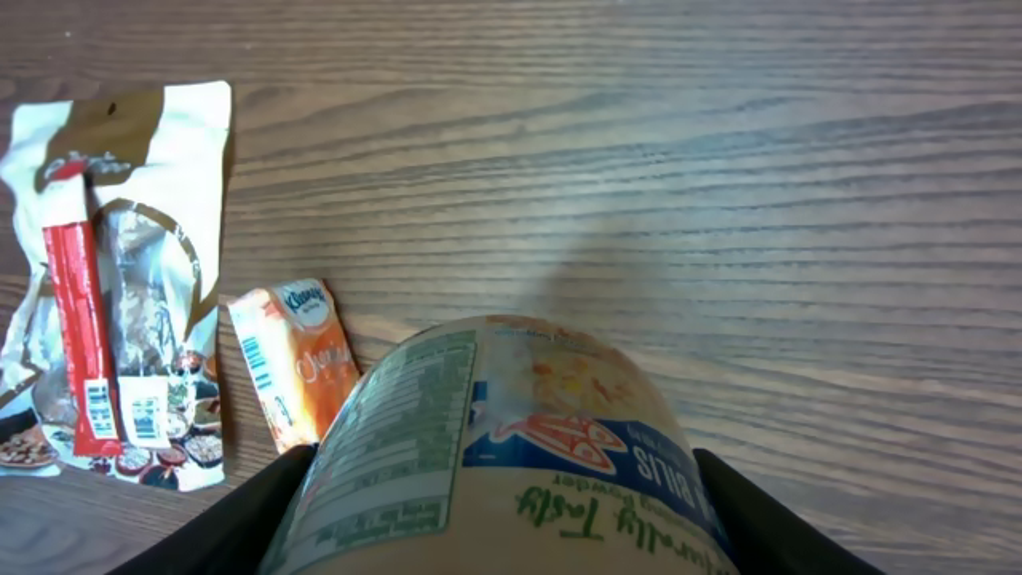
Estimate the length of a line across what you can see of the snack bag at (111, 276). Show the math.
Actual size ≈ 21.8 cm
Endpoints: (108, 475), (115, 97)
Apparent size = √((115 - 108)² + (475 - 97)²) = 378 px
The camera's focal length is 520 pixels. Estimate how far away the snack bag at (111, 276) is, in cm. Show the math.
Depth = focal length · actual size / apparent size = 520 · 21.8 / 378 = 30.0 cm
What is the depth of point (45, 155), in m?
0.303
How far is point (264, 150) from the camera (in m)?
0.285
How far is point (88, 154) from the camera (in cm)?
29.1
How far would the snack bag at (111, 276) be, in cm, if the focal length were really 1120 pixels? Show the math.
Depth = focal length · actual size / apparent size = 1120 · 21.8 / 378 = 64.6 cm
